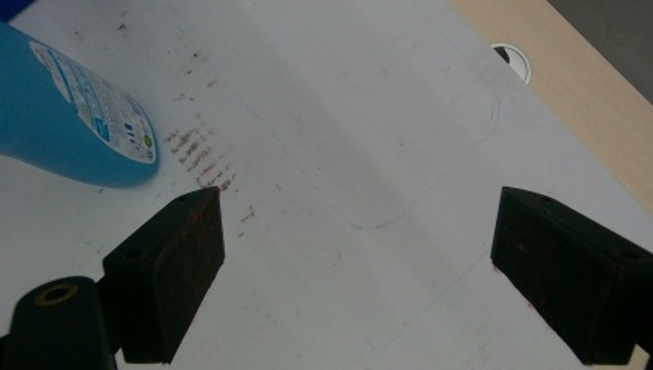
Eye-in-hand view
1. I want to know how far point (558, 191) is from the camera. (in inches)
It's roughly 12.0 in from the lens.
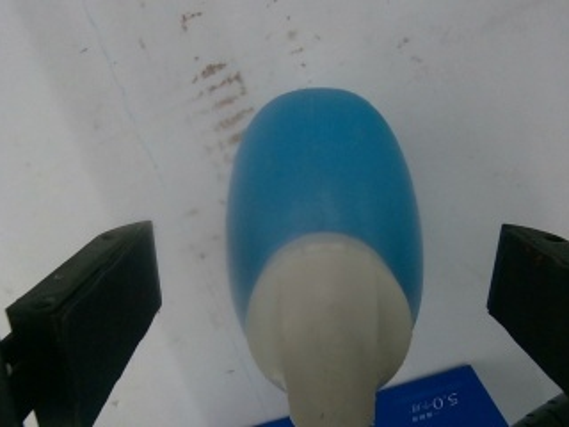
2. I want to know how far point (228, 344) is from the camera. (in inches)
It's roughly 12.0 in from the lens.
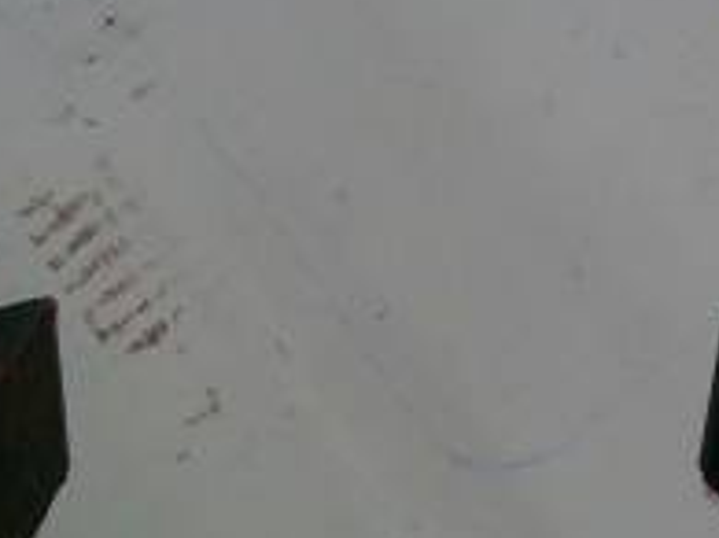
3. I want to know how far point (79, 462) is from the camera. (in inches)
It's roughly 11.1 in from the lens.
